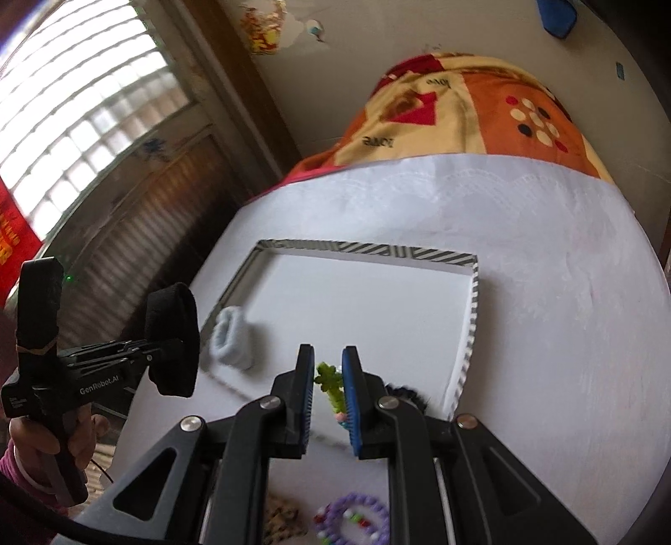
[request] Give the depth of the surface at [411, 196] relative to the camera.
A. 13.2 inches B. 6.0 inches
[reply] A. 13.2 inches
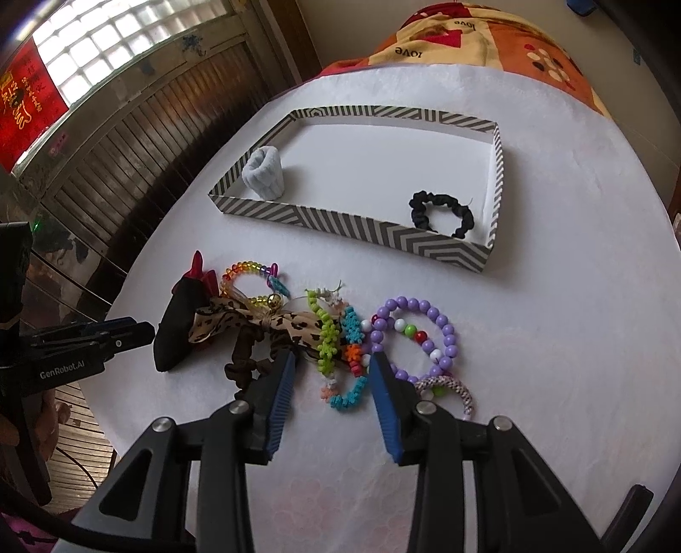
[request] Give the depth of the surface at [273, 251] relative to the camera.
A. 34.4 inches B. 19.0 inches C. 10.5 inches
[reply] C. 10.5 inches
